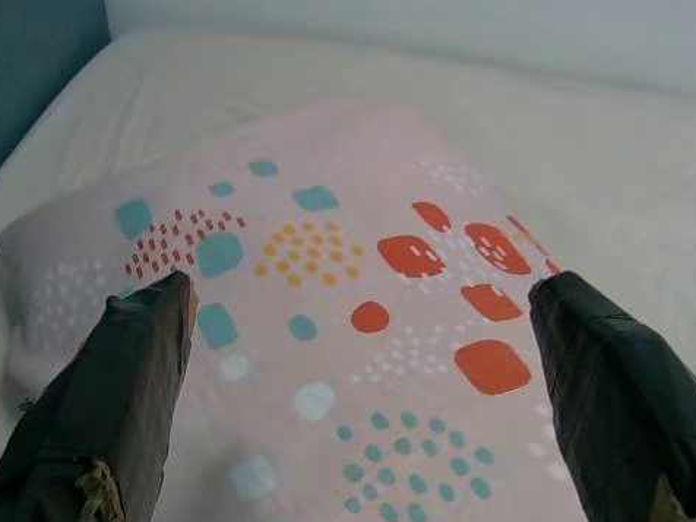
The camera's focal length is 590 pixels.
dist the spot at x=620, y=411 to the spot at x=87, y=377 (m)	0.067
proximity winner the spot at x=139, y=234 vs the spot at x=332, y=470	spot at x=332, y=470
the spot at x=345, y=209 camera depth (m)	0.361
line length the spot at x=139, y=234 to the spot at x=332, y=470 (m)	0.186
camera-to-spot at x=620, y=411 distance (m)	0.078
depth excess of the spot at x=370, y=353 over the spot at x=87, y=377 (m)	0.214
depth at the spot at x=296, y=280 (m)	0.317
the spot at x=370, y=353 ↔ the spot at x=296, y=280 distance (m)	0.059
